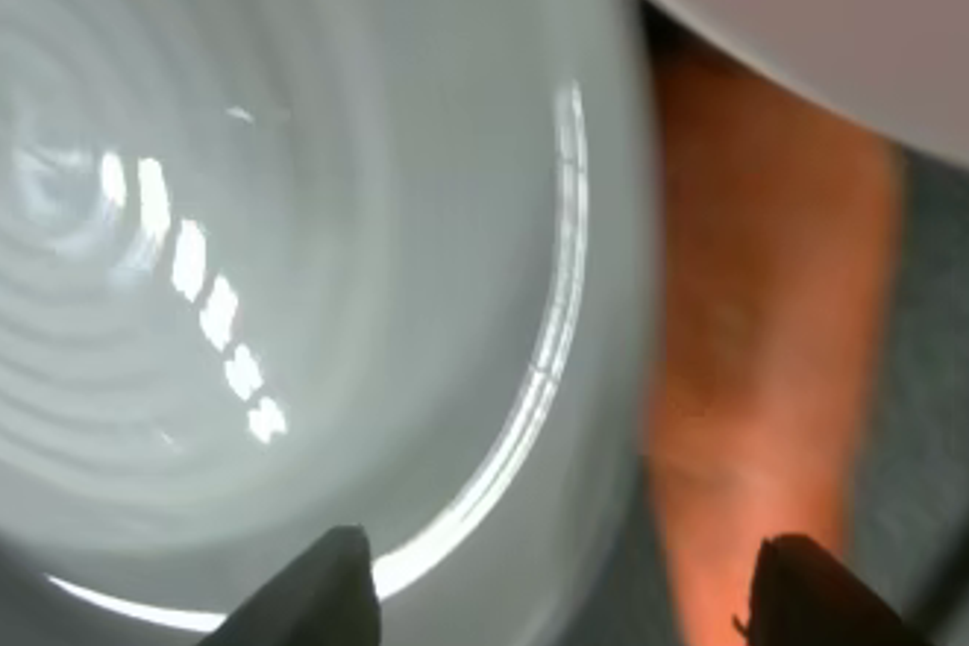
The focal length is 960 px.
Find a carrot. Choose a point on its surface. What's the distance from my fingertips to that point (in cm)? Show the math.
Where the fingertips would meet: pixel (562, 578), depth ≈ 9.5 cm
Carrot: pixel (785, 183), depth ≈ 10.2 cm
Ahead = object depth - fingertip depth = 10.2 - 9.5 = 0.7 cm
Right of the fingertips ≈ 2.4 cm
Down from the fingertips ≈ -4.0 cm
Distance = √(ahead² + right² + down²) = √(0.7² + 2.4² + (-4.0)²) = 4.7 cm
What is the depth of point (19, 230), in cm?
15.7
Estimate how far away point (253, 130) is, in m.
0.137
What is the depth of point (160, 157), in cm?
14.4
